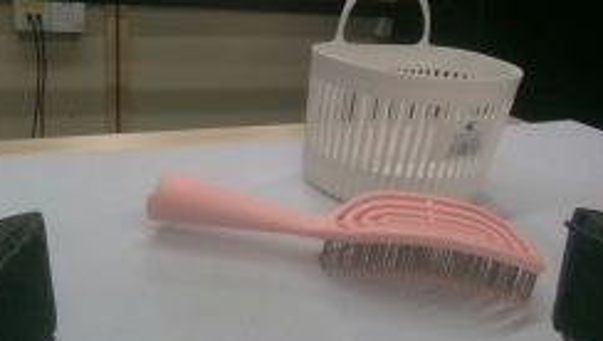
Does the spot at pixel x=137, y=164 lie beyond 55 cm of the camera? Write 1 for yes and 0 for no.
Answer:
0
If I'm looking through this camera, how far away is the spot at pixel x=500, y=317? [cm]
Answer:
29.2 cm.
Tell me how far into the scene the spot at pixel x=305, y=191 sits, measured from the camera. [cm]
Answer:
40.7 cm.
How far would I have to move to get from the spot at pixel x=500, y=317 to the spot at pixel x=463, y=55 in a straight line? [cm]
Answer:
25.3 cm.
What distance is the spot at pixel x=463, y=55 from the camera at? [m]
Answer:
0.473 m.
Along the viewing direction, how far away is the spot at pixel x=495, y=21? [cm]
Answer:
160.2 cm.
